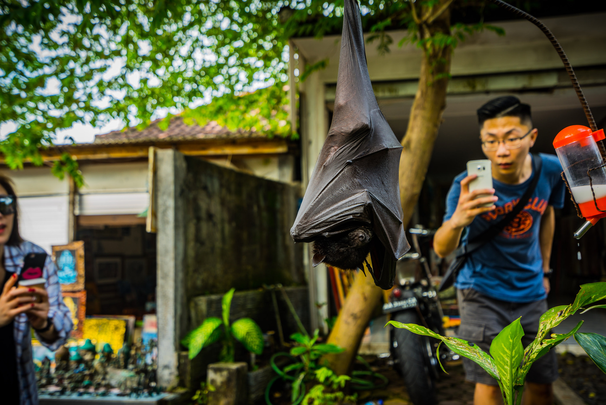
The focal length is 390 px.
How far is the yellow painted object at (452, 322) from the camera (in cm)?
429.3
